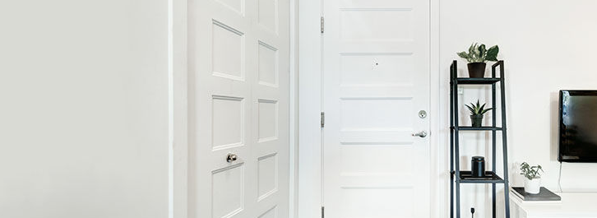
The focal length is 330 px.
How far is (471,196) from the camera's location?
2.33 meters

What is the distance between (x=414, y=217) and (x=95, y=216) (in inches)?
82.0

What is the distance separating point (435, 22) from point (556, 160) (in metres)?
1.28

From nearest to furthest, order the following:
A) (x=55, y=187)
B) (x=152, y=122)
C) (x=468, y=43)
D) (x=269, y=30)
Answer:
(x=55, y=187), (x=152, y=122), (x=269, y=30), (x=468, y=43)

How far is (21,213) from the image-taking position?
706 mm

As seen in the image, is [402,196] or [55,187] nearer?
[55,187]

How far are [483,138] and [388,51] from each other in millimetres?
913

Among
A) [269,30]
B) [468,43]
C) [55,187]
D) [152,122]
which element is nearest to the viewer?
[55,187]

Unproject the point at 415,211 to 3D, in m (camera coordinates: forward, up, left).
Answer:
(2.36, -0.74, -0.85)

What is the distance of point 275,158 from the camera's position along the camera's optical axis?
6.69 feet

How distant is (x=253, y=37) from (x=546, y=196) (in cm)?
200

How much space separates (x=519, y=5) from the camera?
2.33 meters

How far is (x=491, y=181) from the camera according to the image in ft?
6.57

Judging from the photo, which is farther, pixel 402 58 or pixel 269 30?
pixel 402 58

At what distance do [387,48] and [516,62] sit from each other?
0.89 m

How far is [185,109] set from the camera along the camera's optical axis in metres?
1.20

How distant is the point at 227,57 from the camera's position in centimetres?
153

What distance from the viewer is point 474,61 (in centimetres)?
215

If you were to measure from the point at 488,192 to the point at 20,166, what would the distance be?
8.43 feet

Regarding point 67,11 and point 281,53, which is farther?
point 281,53

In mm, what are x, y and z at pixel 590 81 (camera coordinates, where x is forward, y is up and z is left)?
(2278, 187, -2030)

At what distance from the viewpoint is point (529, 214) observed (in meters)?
1.85

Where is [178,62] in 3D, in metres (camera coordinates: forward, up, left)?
(1.17, 0.16, 0.42)
